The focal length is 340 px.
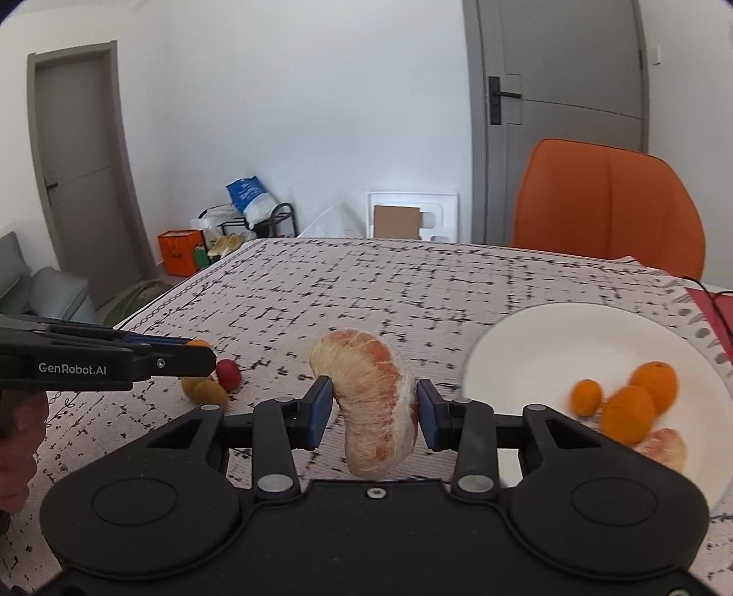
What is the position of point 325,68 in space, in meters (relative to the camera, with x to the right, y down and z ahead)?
(-0.259, -1.205, 1.447)

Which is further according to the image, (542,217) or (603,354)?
(542,217)

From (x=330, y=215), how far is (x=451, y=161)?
25.89 inches

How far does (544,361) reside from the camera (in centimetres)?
23.3

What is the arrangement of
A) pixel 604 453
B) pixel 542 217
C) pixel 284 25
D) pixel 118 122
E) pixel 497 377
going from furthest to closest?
pixel 118 122, pixel 284 25, pixel 542 217, pixel 497 377, pixel 604 453

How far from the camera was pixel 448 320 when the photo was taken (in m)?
0.311

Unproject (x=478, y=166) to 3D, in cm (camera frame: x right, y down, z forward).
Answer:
(47.8, -64.5, 147.4)

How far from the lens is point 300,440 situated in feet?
0.296

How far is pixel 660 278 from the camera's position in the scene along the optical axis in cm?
34.3

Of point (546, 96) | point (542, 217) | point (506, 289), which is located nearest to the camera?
point (506, 289)

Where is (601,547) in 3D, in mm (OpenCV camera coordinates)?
(35, 38, 34)

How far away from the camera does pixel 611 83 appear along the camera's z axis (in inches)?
40.58

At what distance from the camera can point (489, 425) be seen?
0.264 feet

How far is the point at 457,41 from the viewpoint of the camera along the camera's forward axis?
119.7 centimetres

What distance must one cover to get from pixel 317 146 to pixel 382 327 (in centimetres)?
165.9

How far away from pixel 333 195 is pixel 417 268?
1519 millimetres

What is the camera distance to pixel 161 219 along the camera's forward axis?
2.284 m

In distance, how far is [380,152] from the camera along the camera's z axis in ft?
5.269

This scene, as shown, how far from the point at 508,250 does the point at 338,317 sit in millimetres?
266

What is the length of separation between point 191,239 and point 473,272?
2.230 m

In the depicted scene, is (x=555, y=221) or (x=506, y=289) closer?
(x=506, y=289)

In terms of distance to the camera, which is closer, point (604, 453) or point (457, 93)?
point (604, 453)

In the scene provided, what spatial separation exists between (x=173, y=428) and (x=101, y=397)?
0.895 feet
